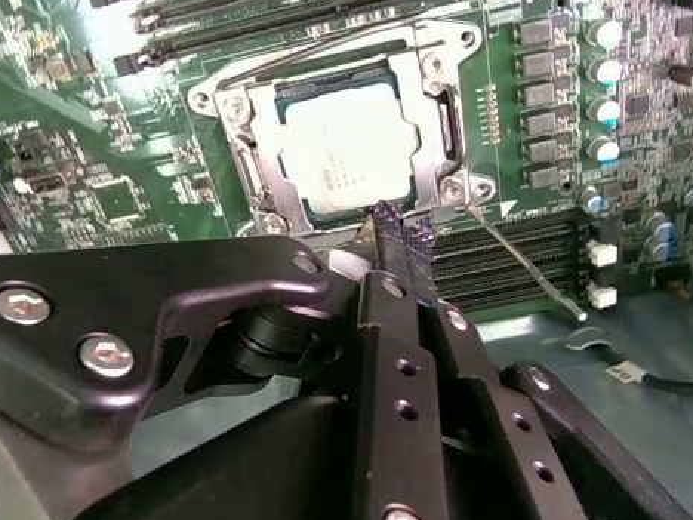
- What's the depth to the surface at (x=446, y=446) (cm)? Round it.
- 9 cm
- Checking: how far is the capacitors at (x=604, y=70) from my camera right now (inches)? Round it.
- 8 in
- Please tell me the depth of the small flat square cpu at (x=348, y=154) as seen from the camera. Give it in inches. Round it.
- 8 in
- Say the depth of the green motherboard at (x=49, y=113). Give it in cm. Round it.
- 21 cm
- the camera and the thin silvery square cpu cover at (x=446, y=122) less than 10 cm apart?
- No
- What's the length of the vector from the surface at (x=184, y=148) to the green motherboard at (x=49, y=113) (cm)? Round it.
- 5 cm
